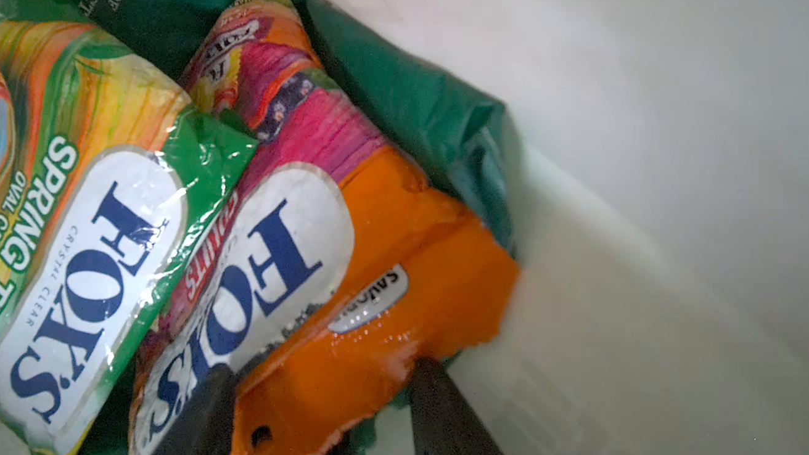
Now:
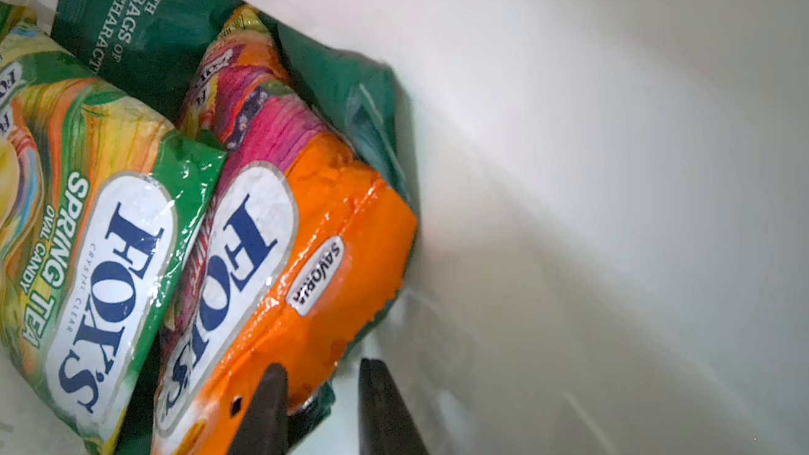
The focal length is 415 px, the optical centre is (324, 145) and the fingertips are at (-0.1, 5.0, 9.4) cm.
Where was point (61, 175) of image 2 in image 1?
[40, 137]
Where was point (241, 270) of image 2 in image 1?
[269, 291]
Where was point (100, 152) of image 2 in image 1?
[96, 117]
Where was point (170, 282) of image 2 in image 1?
[168, 284]
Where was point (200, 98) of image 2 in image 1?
[215, 71]
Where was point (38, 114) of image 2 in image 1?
[16, 59]
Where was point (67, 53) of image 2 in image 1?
out of view
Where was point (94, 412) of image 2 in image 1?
[52, 422]
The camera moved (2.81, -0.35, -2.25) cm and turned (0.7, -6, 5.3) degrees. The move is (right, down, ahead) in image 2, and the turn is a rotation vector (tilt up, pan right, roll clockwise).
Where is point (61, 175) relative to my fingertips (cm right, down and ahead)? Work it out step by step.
Match in image 1: (40, 137)
Lens distortion: small
Without the rotation = (40, 137) rotated by (-0.7, 6, -5.3) degrees = (100, 165)
Shift in x = 100 − 61 = 39 px
Pixels from centre = 100 − 324 = -224 px
Depth = (focal length × move right − pixels from centre × move ahead) / shift = (415 × 2.81 − (-224) × (-2.25)) / 39 = (1166.15 − 504) / 39 = 662.15 / 39 = 17.0 cm
Right of the camera = (x − centre x) × depth / focal length = (61 − 324) × 17.0 / 415 = -10.8 cm
Down from the camera = (y − centre y) × depth / focal length = (175 − 145) × 17.0 / 415 = 1.2 cm
From the fingertips = (right, down, depth) − fingertips = (-10.8, 1.2, 17.0) − (-0.1, 5.0, 9.4) = (-10.7, -3.8, 7.6) cm
Between the fingers? no
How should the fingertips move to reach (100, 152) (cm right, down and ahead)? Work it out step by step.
Match in image 1: (96, 117)
Lens distortion: small
Without the rotation = (96, 117) rotated by (-0.7, 6, -5.3) degrees = (148, 142)
Shift in x = 148 − 100 = 48 px
Pixels from centre = 148 − 324 = -176 px
Depth = (focal length × move right − pixels from centre × move ahead) / shift = (415 × 2.81 − (-176) × (-2.25)) / 48 = (1166.15 − 396) / 48 = 770.15 / 48 = 16.0 cm
Right of the camera = (x − centre x) × depth / focal length = (100 − 324) × 16.0 / 415 = -8.6 cm
Down from the camera = (y − centre y) × depth / focal length = (152 − 145) × 16.0 / 415 = 0.3 cm
From the fingertips = (right, down, depth) − fingertips = (-8.6, 0.3, 16.0) − (-0.1, 5.0, 9.4) = (-8.5, -4.7, 6.6) cm
Between the fingers? no
